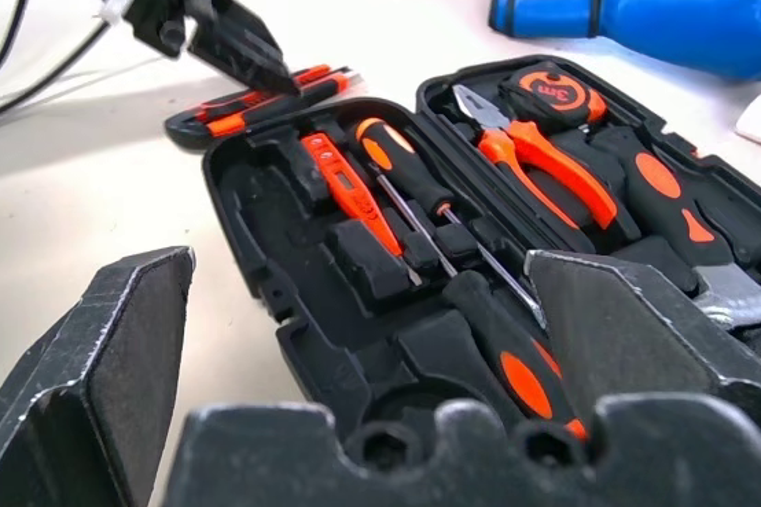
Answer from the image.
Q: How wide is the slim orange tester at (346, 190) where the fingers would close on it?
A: around 0.020m
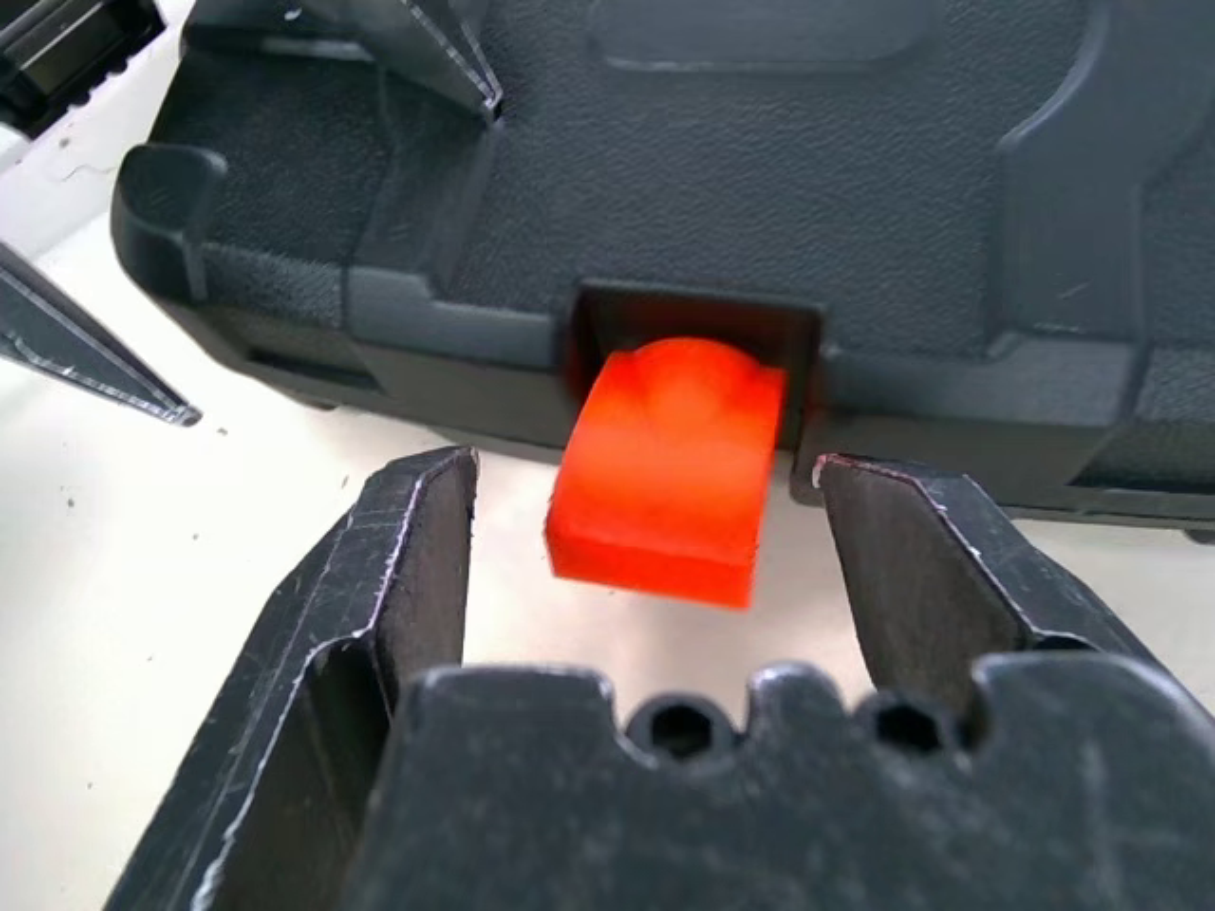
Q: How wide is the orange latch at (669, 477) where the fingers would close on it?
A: around 0.028m
